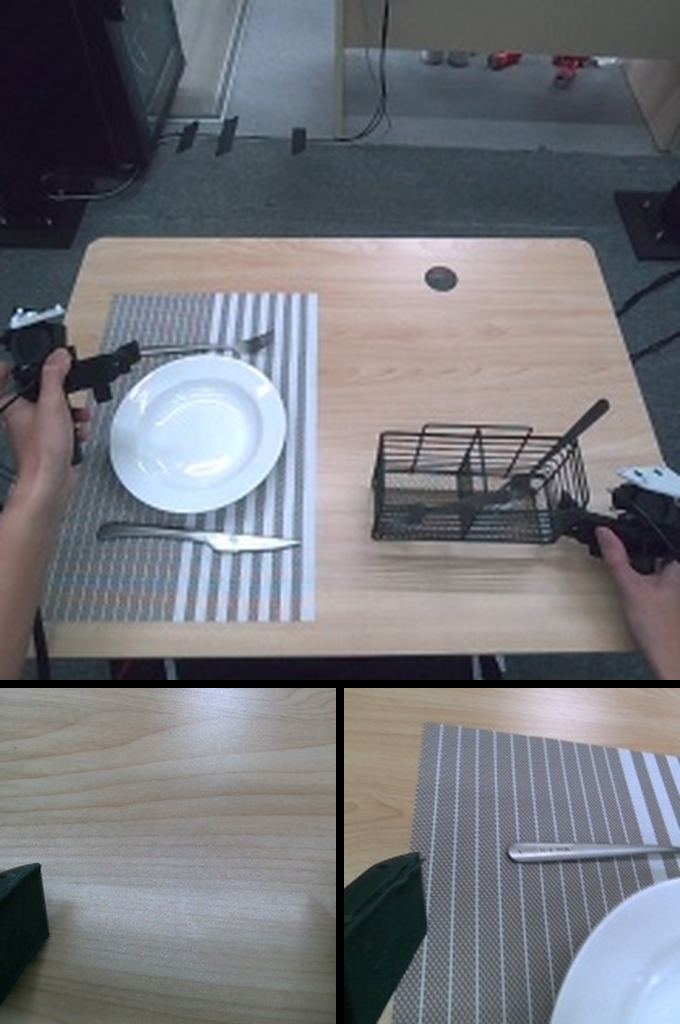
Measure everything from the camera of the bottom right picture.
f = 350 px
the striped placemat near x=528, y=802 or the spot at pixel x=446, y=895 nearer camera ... The spot at pixel x=446, y=895
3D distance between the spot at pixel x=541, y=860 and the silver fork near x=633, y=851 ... 6 cm
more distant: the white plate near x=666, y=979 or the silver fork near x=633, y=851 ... The silver fork
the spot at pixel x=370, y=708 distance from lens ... 26 cm
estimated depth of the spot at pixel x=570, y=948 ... 19 cm
